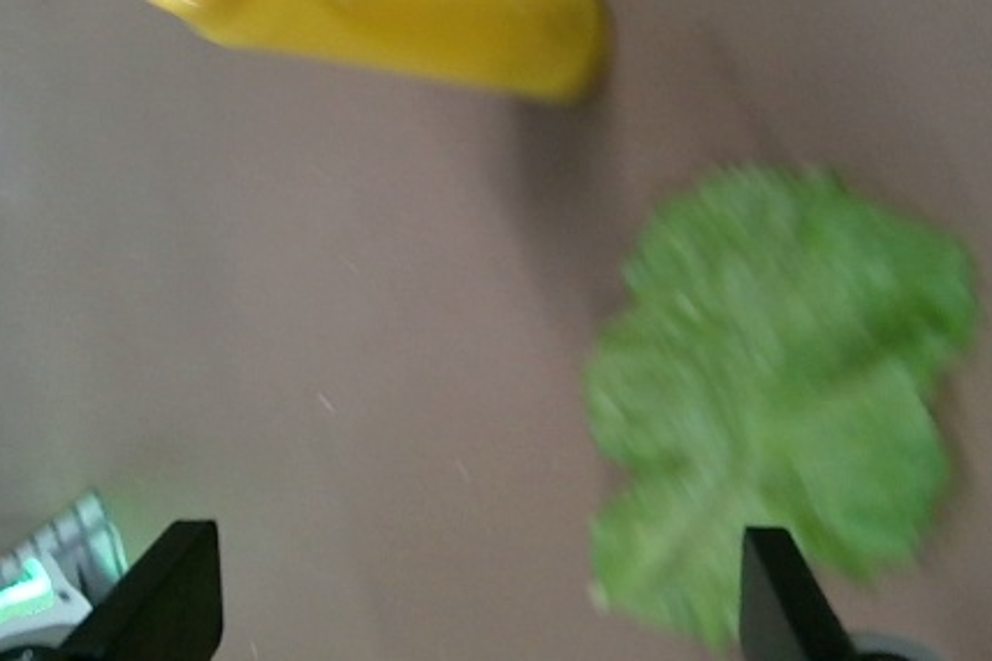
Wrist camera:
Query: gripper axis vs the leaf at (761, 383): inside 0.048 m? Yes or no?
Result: No.
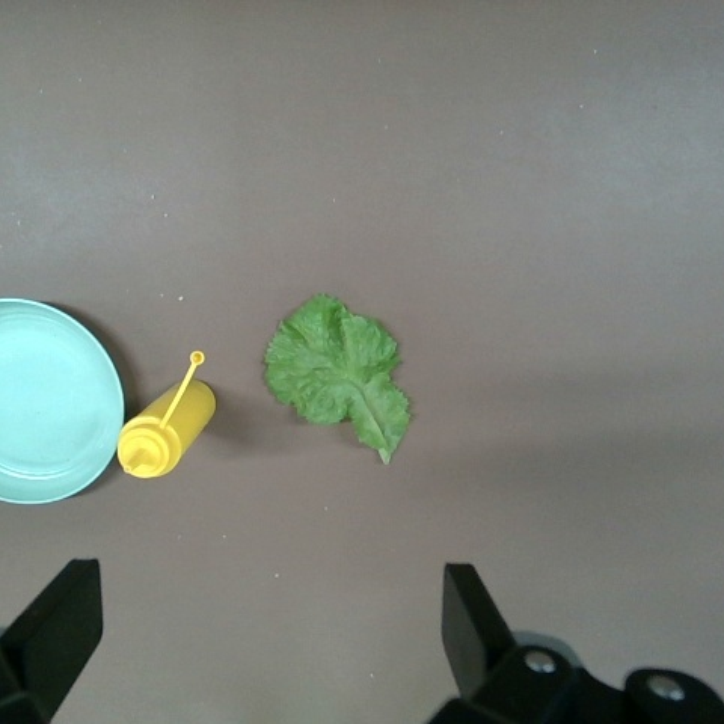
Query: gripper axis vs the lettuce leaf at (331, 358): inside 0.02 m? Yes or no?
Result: No.
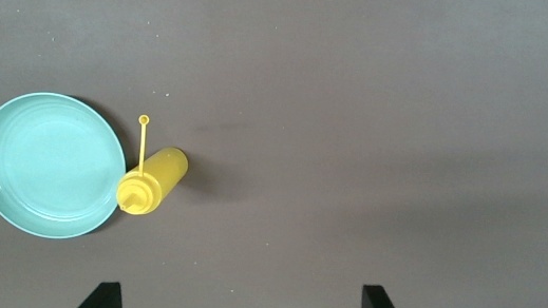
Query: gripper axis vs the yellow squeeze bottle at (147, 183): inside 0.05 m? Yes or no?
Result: No.
